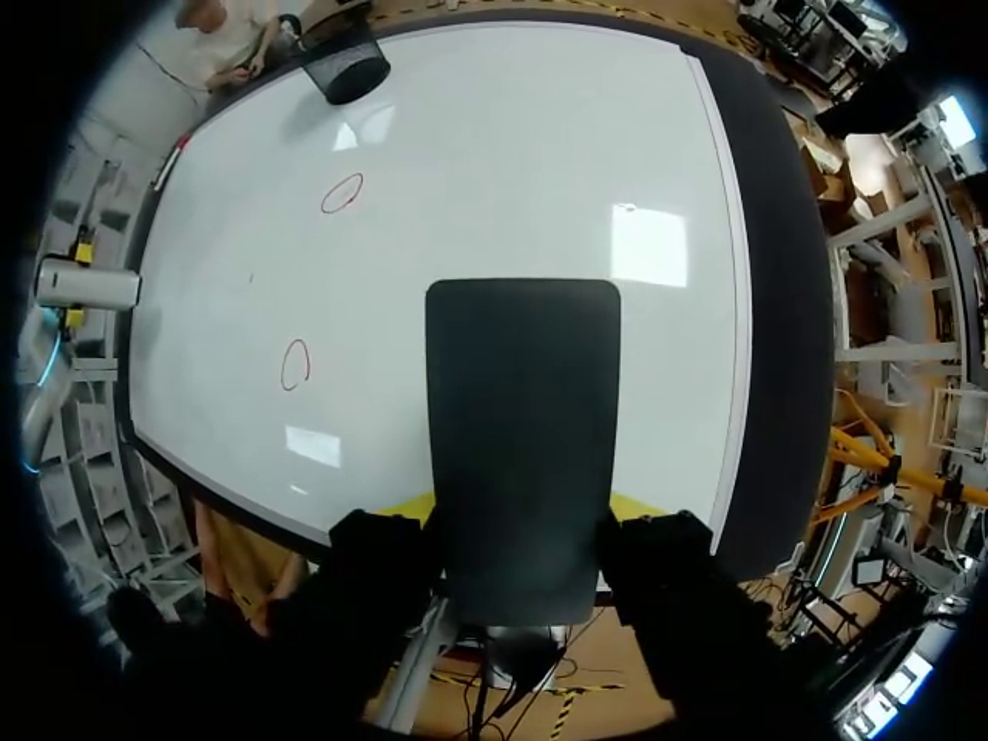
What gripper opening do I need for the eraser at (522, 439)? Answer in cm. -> 5.0 cm
